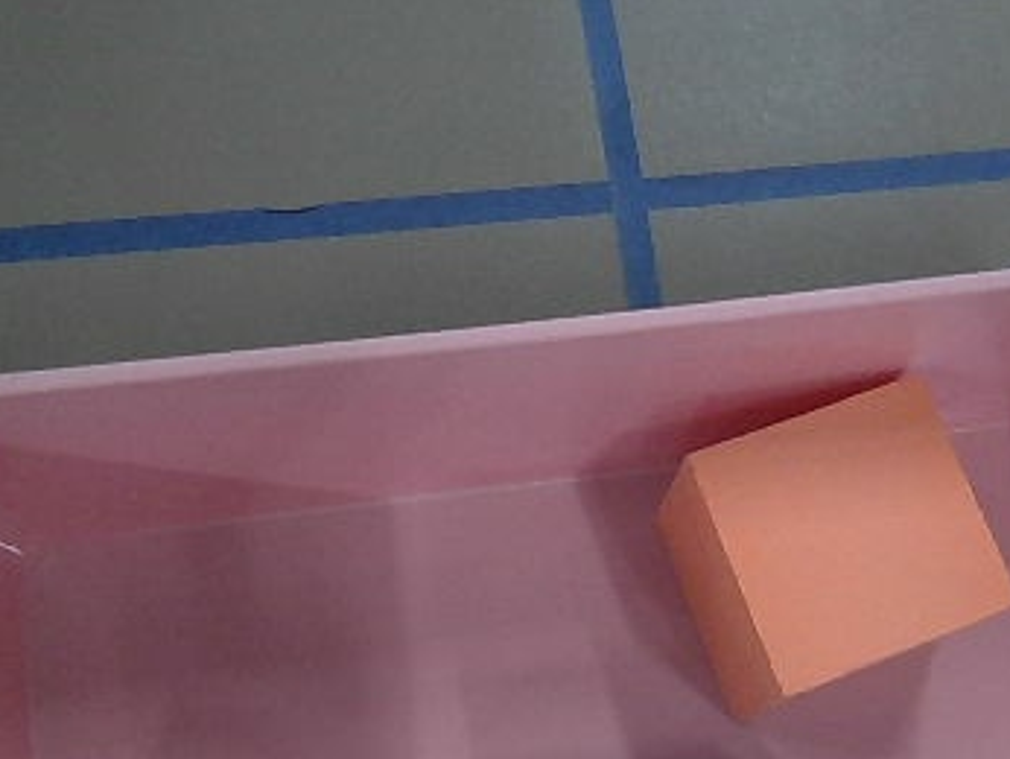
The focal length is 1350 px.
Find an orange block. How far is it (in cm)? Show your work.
Position in the image: (833, 547)
Endpoints: (778, 424), (877, 661)
Apparent span = √((877 − 778)² + (661 − 424)²) = 257 px
Real span ≈ 6.1 cm
Depth = focal length × real span ÷ apparent span = 1350 × 6.1 ÷ 257 = 32.0 cm
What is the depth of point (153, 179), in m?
0.38
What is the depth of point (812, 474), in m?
0.32
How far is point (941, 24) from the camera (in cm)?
42.3
